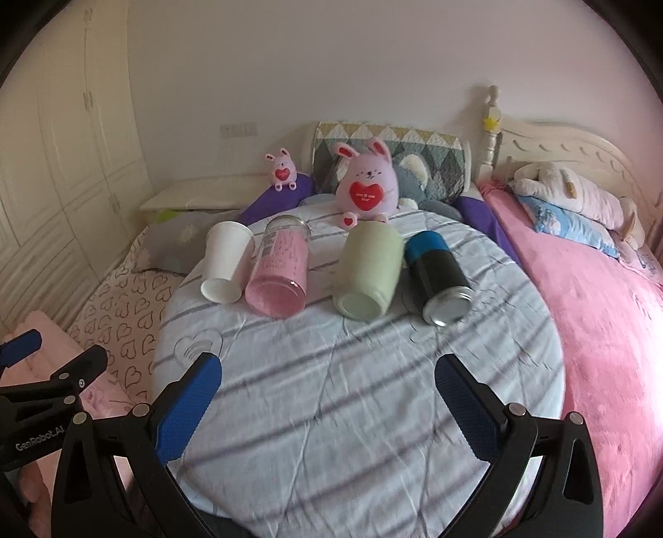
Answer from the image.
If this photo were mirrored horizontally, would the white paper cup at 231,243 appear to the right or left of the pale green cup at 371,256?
right
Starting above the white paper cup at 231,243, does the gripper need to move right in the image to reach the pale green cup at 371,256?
yes
